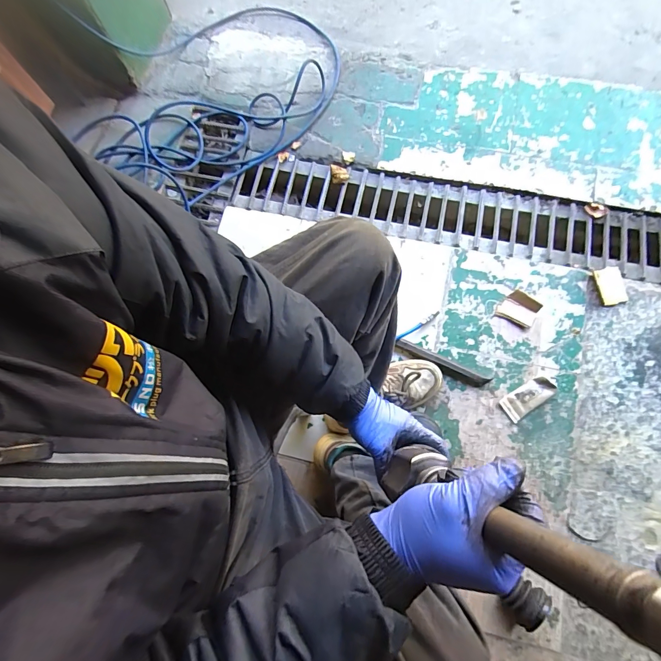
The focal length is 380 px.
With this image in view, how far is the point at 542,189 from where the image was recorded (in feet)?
3.491

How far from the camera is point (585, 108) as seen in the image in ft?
3.674

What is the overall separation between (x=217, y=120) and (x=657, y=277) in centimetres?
134.6

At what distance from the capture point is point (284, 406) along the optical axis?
1.448ft

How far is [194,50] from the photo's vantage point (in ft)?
4.101

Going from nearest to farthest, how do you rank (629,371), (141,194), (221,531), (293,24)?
1. (141,194)
2. (221,531)
3. (629,371)
4. (293,24)

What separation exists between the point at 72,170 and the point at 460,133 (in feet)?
3.771

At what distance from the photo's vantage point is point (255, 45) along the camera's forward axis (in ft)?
4.181

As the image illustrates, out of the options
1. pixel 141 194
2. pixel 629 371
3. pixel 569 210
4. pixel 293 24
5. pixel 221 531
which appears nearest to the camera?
pixel 141 194

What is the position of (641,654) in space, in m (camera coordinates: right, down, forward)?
(0.691, 0.719, 0.833)

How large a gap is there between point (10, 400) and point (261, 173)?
3.711 ft

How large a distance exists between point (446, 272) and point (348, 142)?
494mm

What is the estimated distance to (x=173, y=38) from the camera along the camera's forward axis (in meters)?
1.281

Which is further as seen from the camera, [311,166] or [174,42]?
[174,42]

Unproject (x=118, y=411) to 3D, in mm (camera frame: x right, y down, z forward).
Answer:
(-120, 46, 212)

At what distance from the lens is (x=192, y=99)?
1181 millimetres

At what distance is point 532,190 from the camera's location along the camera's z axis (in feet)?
3.505

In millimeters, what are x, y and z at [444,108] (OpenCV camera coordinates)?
(345, -671, 1136)

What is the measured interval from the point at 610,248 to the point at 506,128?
467 mm

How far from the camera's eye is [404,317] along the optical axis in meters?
0.953

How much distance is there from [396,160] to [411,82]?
0.943 feet

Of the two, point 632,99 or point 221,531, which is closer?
point 221,531

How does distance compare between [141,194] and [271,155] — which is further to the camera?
[271,155]
